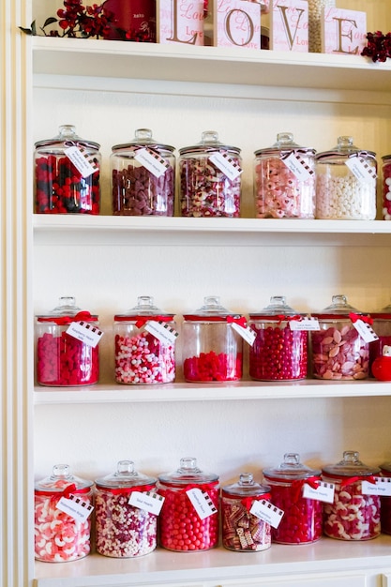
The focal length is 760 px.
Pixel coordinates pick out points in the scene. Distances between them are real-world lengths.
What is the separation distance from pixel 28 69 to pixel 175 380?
2.77ft

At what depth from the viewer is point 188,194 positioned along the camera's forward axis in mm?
1835

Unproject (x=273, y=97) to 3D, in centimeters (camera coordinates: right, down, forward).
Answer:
(21, -53, 206)

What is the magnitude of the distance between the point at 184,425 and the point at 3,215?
741 millimetres

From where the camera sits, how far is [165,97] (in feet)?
6.65

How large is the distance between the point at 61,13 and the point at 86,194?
41 cm

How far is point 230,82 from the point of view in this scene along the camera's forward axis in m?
2.03

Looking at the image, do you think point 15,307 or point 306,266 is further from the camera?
point 306,266

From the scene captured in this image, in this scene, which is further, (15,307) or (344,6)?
(344,6)

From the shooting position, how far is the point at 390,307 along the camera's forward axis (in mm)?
2039

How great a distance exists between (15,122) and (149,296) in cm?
53

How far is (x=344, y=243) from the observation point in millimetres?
2102

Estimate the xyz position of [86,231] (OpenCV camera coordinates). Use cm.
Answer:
(-26, -15, 183)

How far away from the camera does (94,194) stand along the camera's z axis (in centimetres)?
180

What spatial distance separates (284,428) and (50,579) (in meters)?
0.74

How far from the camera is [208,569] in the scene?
1.73 meters

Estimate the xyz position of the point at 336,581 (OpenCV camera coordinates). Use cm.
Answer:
(33, 68, 179)

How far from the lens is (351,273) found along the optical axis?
212cm

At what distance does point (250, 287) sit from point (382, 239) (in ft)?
1.26

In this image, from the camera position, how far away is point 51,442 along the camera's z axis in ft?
6.43
